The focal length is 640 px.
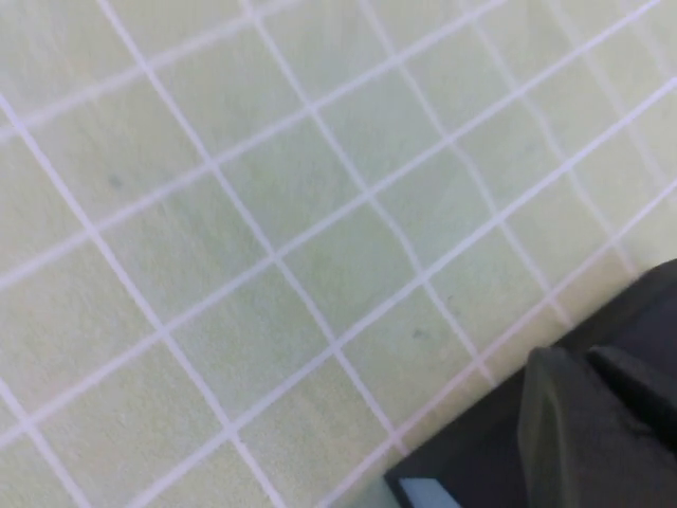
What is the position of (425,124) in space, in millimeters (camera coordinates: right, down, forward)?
(39, -59, 269)

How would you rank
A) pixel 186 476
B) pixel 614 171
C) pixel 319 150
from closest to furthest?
pixel 186 476 → pixel 319 150 → pixel 614 171

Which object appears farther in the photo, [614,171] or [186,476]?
[614,171]

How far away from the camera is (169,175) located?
0.224m

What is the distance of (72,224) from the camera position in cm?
21.0

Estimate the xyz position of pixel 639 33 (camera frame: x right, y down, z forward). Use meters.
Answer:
(0.157, -0.118, 0.330)

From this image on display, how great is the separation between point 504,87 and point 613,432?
9.16 inches

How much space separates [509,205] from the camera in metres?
0.276

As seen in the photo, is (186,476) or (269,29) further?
(269,29)

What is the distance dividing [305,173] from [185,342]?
0.257 ft

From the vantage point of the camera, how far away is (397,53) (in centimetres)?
27.1

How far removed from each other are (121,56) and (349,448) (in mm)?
161

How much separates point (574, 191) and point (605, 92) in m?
0.058

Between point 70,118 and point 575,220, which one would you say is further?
point 575,220

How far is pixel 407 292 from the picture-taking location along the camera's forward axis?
24.9 centimetres

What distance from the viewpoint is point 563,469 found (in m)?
0.077

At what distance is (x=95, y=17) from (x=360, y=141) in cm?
10.6

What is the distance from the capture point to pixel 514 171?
28.1 cm

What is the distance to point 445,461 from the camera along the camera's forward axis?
22.0cm

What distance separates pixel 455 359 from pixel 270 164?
104 millimetres

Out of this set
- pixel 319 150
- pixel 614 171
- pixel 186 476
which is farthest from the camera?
pixel 614 171

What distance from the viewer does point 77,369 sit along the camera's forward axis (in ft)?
0.659

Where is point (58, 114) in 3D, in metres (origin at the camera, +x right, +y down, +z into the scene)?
(-0.092, -0.050, 0.216)
